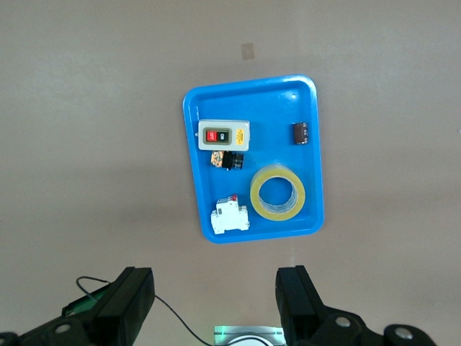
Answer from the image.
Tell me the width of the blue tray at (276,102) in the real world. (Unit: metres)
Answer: Best guess: 0.262 metres.
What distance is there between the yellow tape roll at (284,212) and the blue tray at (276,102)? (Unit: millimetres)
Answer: Around 225 millimetres, point to point.
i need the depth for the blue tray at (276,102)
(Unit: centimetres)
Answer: It's about 57.1 centimetres away.
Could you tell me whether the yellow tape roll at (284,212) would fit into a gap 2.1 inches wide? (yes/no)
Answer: No
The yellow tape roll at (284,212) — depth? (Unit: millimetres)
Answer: Somewhere near 577 millimetres.
